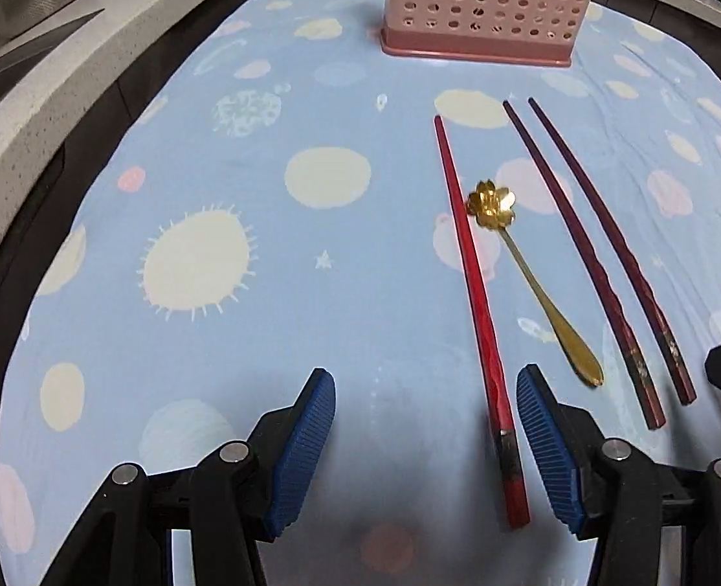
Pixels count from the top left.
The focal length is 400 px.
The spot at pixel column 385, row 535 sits 12.8 centimeters from the camera.
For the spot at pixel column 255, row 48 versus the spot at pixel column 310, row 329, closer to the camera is the spot at pixel column 310, row 329.
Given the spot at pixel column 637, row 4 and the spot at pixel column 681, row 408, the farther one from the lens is the spot at pixel column 637, row 4.
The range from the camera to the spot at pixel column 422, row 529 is 12.7 centimeters.
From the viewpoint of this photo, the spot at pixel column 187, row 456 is 14.4 centimeters away.
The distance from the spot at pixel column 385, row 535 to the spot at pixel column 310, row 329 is 9.0 centimeters.
